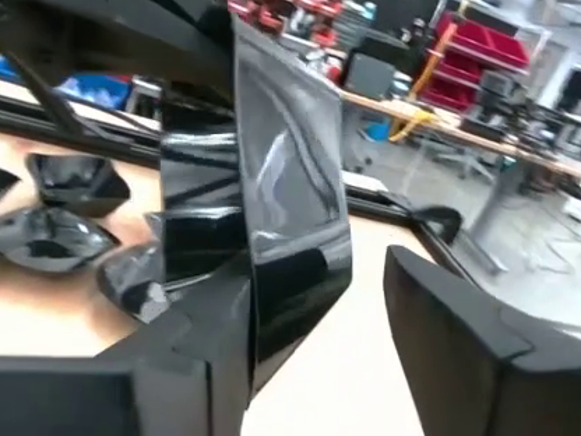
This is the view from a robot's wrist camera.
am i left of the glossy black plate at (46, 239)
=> no
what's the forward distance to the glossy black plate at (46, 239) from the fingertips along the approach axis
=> about 9.0 inches
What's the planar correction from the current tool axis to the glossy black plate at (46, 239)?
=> left: 7.7 inches; down: 4.4 inches
